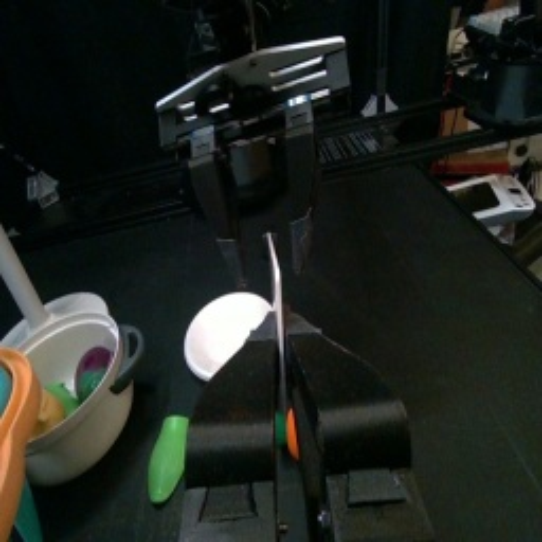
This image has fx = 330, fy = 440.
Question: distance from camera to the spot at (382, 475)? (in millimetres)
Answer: It's 72 mm away.

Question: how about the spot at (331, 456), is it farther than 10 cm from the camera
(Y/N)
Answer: N

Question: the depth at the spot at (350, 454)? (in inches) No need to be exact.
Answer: The depth is 3 in.

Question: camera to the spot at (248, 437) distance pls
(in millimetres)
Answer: The spot at (248, 437) sits about 71 mm away.

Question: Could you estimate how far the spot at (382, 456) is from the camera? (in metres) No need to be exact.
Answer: 0.07 m, roughly.

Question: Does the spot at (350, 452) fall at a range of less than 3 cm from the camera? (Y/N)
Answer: N

